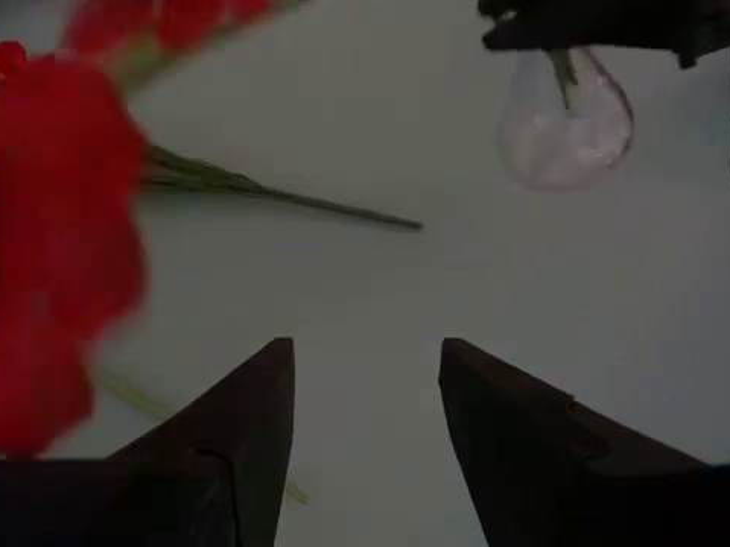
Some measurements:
Query: how far pixel (272, 123) from pixel (457, 242)
In centimetres, please.
Result: 14.2 centimetres.
Query: the depth at pixel (457, 242)? In centimetres, please.
Result: 33.4 centimetres.
Query: What's the depth to pixel (475, 362)? In centimetres, please.
Result: 9.4 centimetres.
Query: Given 10 centimetres, is pixel (423, 383) nearer the camera than that?
Result: No.
Query: i need the depth for pixel (367, 46)
In centimetres, please.
Result: 34.8 centimetres.
Query: What is the distance between pixel (367, 46) and pixel (349, 155), measured point to point? In centimetres, please.
Result: 9.0 centimetres.
Query: Is it more than 24 centimetres from the camera to pixel (349, 155)?
Result: Yes.
Query: Tell me how far into the scene pixel (306, 75) sits, measured from the camera. In centimetres, please.
Result: 32.3 centimetres.
